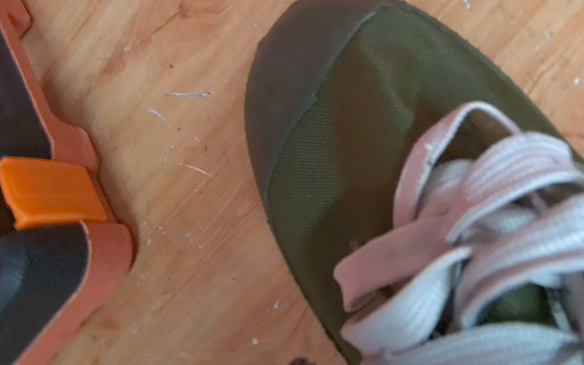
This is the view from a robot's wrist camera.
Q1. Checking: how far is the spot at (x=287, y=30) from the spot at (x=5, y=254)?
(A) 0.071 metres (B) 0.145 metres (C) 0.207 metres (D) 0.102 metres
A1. B

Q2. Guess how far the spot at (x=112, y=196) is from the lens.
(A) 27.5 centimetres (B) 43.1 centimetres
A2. A

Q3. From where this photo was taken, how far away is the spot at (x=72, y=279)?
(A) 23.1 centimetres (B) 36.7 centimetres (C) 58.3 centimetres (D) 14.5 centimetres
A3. A

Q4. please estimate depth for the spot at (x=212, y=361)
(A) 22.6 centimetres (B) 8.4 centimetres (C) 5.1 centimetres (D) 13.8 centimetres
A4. A

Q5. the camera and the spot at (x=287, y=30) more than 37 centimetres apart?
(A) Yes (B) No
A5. B

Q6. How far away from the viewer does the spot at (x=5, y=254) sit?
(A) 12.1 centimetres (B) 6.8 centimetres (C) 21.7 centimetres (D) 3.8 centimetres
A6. C

